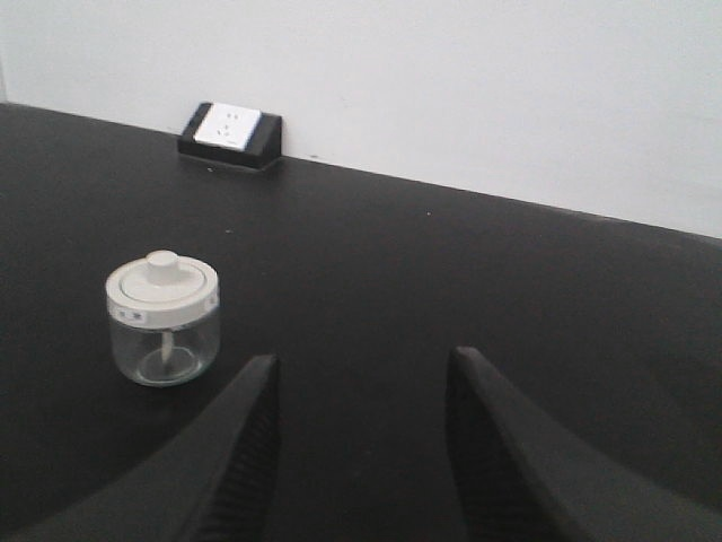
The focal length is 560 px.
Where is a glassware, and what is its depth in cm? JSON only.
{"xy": [164, 318], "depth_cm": 40.9}
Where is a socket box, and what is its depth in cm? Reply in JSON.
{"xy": [230, 133], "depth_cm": 90.7}
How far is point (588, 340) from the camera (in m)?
0.57
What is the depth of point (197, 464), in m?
0.08
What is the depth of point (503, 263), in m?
0.70
